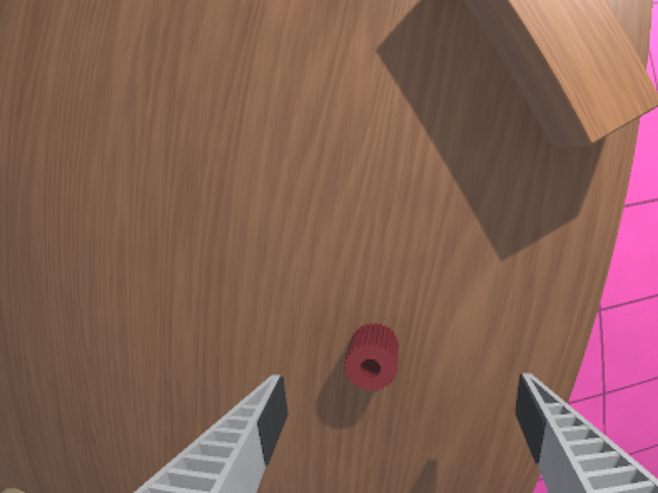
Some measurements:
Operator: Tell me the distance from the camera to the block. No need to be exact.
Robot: 12 centimetres.
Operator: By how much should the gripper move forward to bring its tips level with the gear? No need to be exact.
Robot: 2 centimetres.
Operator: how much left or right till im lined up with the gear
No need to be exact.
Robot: Left by 1 centimetre.
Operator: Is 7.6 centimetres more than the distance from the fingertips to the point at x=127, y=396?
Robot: Nope.
